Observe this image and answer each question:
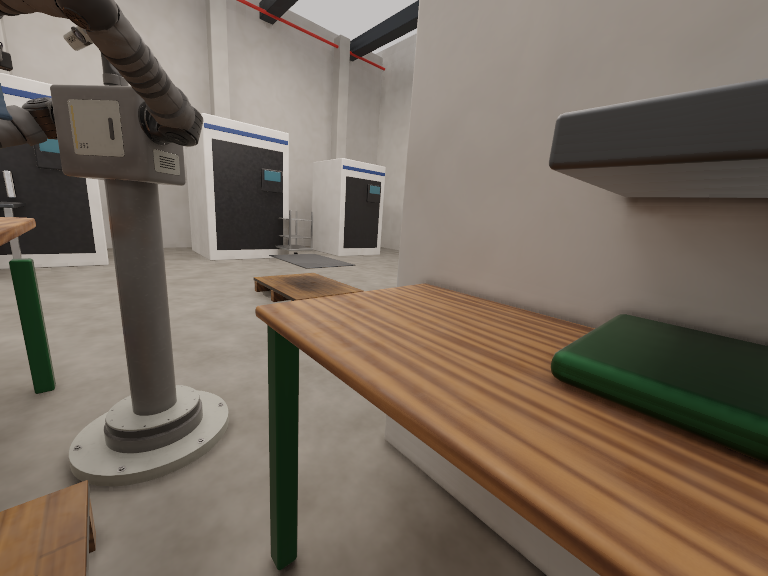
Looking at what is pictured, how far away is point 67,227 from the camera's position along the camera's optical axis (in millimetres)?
4169

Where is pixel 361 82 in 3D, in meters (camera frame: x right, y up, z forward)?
(-0.630, 5.753, 8.803)

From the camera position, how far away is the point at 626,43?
2.136ft

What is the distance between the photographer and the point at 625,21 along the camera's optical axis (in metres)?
0.65

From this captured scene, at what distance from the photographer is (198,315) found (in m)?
2.79

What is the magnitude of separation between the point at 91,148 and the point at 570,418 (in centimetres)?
144.1

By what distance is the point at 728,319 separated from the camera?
0.58 metres

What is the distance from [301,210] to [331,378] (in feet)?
23.95

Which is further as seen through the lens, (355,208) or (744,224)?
(355,208)

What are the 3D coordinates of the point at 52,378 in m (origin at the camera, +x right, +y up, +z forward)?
(-1.660, -0.453, 1.574)

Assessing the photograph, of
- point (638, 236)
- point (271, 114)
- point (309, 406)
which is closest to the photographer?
point (638, 236)

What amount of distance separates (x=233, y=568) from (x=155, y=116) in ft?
4.23

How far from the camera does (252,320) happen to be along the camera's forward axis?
2759 millimetres

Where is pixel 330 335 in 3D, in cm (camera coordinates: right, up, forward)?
(-10.0, -8.9, 58.9)

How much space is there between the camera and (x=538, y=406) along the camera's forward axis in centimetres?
40.5

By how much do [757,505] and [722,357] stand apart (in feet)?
0.96

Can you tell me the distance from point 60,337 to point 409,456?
8.300 feet

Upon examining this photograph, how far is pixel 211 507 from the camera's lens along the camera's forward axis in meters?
1.04

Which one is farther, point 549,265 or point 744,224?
point 549,265

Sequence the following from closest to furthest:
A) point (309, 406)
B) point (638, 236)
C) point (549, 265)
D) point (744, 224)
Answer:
point (744, 224) < point (638, 236) < point (549, 265) < point (309, 406)

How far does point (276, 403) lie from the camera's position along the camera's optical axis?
2.458 ft

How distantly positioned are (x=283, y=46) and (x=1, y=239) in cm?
845.0

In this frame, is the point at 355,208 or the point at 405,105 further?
the point at 405,105
